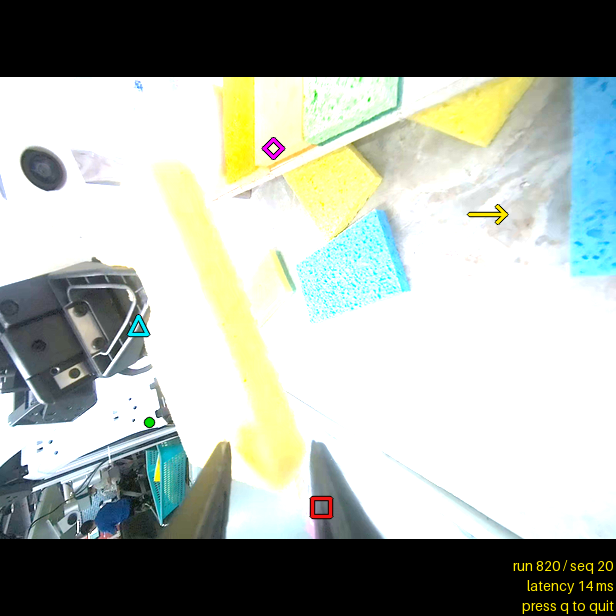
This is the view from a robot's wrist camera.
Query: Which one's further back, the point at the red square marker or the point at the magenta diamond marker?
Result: The point at the magenta diamond marker
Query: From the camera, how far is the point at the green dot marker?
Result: Approximately 15.5 inches
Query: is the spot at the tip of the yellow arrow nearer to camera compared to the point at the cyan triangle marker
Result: No
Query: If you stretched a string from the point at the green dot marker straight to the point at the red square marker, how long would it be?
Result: Approximately 17.0 inches
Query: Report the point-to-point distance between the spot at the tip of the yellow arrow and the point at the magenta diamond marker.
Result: Approximately 7.5 inches
